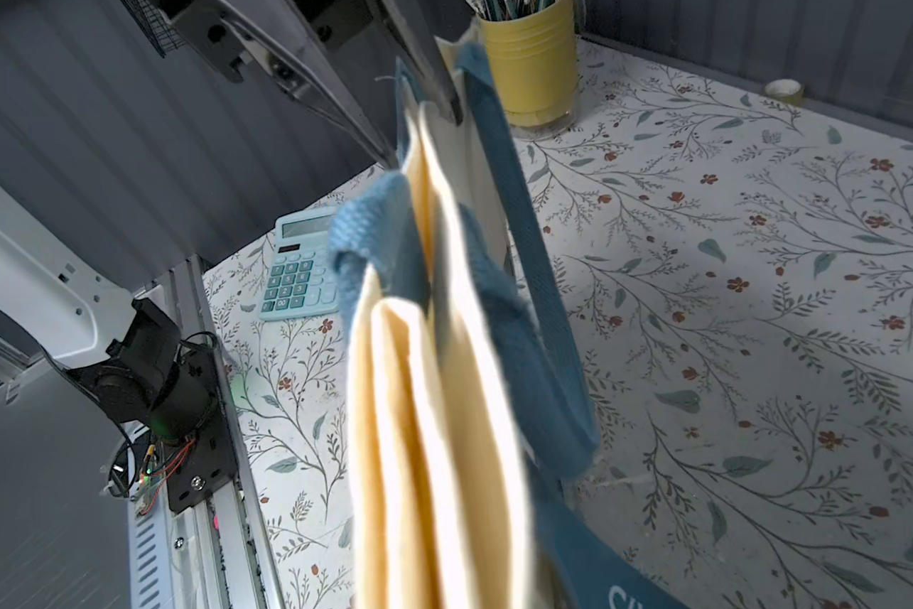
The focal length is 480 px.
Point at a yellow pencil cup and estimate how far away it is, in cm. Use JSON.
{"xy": [532, 44], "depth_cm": 55.2}
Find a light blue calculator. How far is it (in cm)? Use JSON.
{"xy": [300, 284], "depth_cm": 59.4}
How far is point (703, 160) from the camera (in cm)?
53.5
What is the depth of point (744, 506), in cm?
32.8
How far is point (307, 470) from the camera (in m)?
0.453
